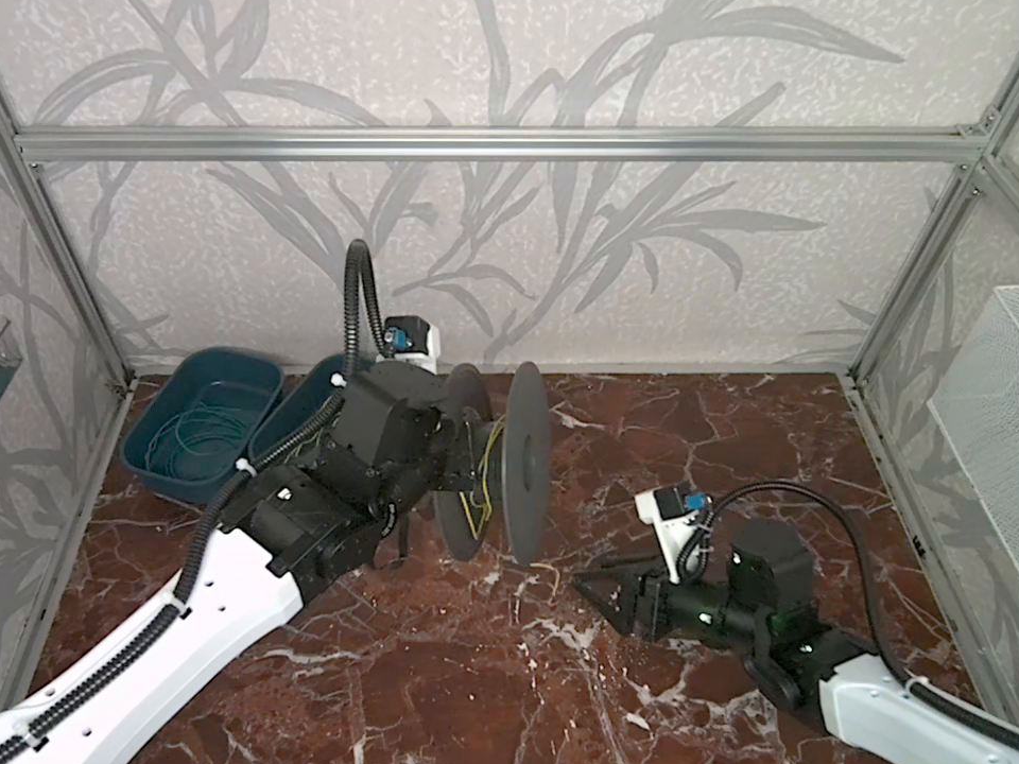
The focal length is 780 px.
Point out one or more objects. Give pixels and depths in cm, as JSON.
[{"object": "green coiled cable", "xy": [197, 440], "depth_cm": 114.7}, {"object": "aluminium frame rail", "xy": [982, 148], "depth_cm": 96.2}]
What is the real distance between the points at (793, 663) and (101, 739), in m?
0.512
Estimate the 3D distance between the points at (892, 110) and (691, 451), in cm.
49.8
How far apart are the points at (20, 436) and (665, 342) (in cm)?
94.4
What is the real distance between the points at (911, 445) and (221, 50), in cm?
109.4
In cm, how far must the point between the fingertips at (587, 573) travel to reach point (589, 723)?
18.9
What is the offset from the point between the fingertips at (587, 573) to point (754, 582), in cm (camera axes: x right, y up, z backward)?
11.8, 2.0, 15.6
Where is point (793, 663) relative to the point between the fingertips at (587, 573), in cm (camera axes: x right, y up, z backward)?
13.5, -4.0, 19.5
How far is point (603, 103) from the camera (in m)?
0.954
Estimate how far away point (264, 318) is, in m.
1.206
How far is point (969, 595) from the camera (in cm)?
103.7
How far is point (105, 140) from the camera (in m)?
0.958
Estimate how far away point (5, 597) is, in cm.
98.7
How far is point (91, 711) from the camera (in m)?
0.424
